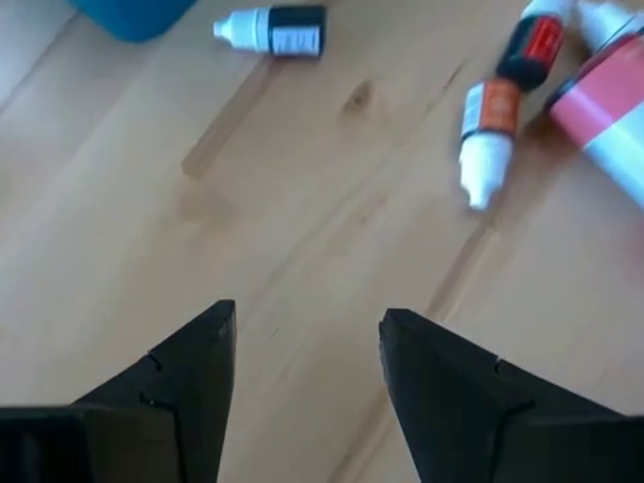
Q: Tap the pink-labelled bottle at (624, 106) on its right side, camera view. Does the pink-labelled bottle at (624, 106) end up closer or farther, relative to the white cap at (487, 146)?
A: closer
Q: Reading the picture upward from its lower edge, which comes last, the white cap at (487, 146) or the dark food coloring bottle at (282, 31)?
A: the dark food coloring bottle
Q: In the camera image, which side of the white cap at (487, 146), right or left, is the one nearer the gripper?
A: left
Q: If every pixel's x is replaced by image width minus x, does the dark food coloring bottle at (282, 31) then sit to the left or right of the pink-labelled bottle at (624, 106)?
A: right
